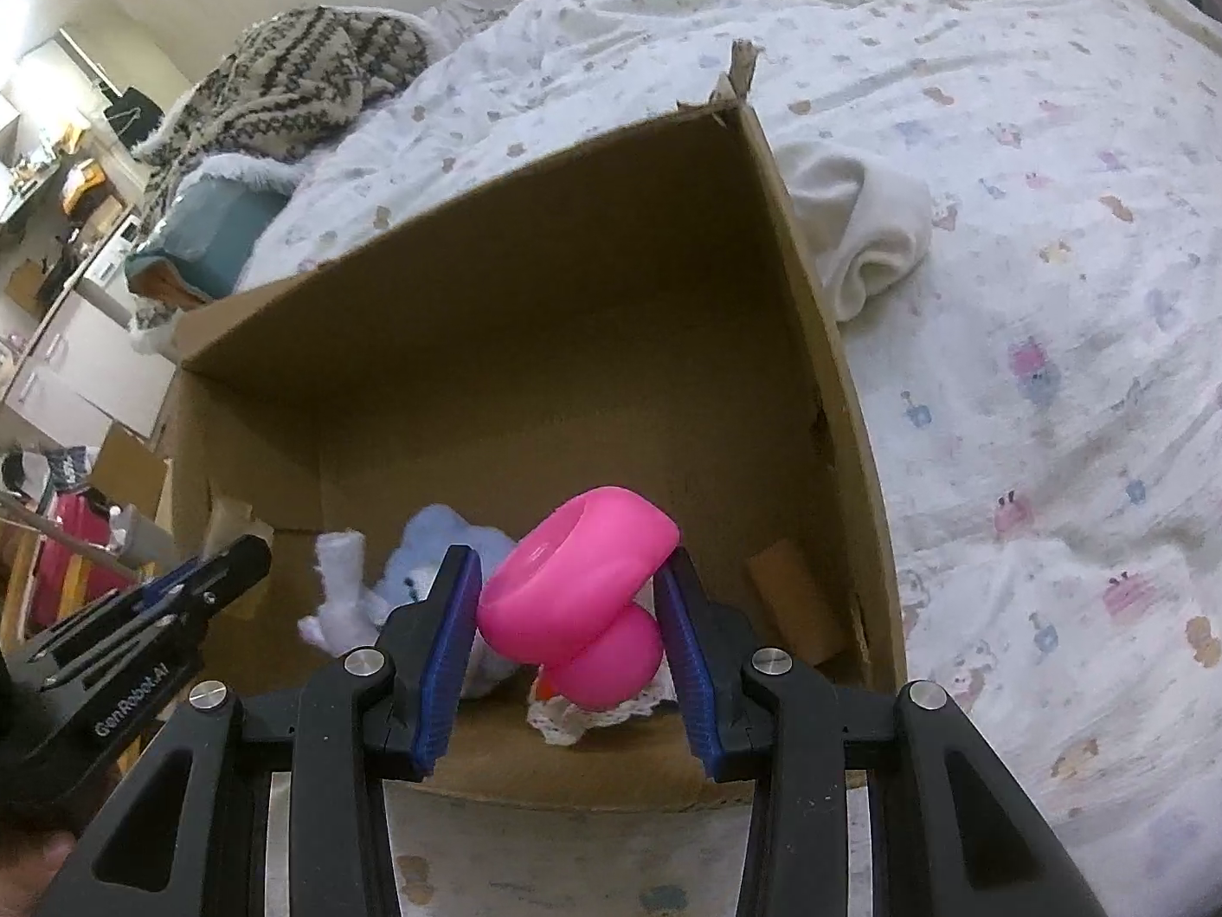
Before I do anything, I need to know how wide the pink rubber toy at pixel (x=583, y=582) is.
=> 0.04 m, roughly.
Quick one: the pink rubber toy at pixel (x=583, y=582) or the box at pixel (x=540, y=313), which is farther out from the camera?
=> The box is farther.
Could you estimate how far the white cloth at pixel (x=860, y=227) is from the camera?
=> Its depth is about 0.20 m.
